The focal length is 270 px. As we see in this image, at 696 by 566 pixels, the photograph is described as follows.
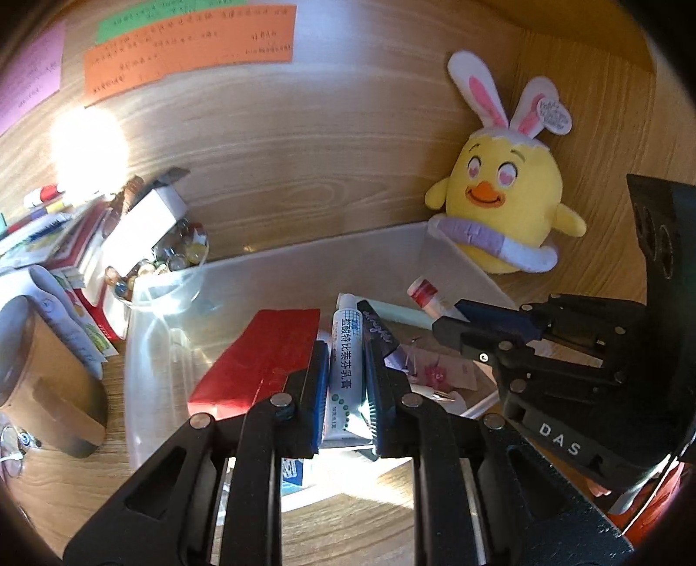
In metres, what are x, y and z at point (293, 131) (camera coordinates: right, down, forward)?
(-0.053, -0.150, 0.234)

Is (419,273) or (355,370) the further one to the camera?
(419,273)

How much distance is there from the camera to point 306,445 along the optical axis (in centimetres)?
6.5

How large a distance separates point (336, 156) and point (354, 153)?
0.072 ft

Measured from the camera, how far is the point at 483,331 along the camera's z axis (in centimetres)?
12.0

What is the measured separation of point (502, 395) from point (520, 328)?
52 millimetres

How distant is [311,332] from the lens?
0.176 m

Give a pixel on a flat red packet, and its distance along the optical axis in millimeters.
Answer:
(266,362), 138 millimeters

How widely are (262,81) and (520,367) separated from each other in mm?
283

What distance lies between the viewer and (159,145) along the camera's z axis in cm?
18.2

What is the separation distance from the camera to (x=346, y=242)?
20.9 centimetres

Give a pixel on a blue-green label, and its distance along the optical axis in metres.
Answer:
[344, 362], 0.109 metres

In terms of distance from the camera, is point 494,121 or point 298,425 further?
point 494,121

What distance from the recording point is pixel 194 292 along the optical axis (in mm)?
177

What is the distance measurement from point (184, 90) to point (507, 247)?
0.341 metres

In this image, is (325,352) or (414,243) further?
(414,243)

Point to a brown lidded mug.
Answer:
(39,370)

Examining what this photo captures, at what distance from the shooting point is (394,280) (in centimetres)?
27.1

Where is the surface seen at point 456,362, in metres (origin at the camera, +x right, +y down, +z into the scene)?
(0.094, 0.069, 0.208)

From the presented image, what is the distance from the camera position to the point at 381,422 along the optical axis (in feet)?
0.227
